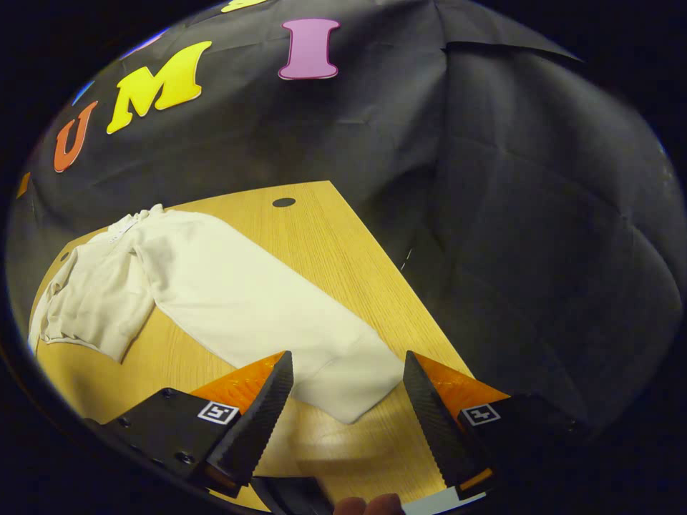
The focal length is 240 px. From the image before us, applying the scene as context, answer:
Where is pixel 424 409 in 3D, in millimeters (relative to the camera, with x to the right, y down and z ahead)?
(41, 89, 88)

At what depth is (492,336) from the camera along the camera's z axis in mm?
530

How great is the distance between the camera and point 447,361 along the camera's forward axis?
7.25 inches

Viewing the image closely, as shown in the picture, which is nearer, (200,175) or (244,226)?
(244,226)

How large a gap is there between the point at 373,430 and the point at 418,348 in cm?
10.2

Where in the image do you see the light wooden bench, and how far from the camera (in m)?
(348, 244), 0.365 m

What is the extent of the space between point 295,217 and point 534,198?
534 millimetres

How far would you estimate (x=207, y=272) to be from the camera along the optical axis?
11.32 inches

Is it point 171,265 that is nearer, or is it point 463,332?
point 171,265

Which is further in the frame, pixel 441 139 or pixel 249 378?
pixel 441 139

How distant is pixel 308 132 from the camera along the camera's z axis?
0.554 metres

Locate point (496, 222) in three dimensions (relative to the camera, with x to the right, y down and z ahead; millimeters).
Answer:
(386, -103, 484)

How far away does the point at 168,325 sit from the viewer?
218 millimetres

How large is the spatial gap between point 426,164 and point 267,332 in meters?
0.694

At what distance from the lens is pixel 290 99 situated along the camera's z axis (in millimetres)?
471

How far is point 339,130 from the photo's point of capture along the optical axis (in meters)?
0.569

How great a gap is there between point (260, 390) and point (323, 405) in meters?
0.090

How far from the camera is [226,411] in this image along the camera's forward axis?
0.200 ft
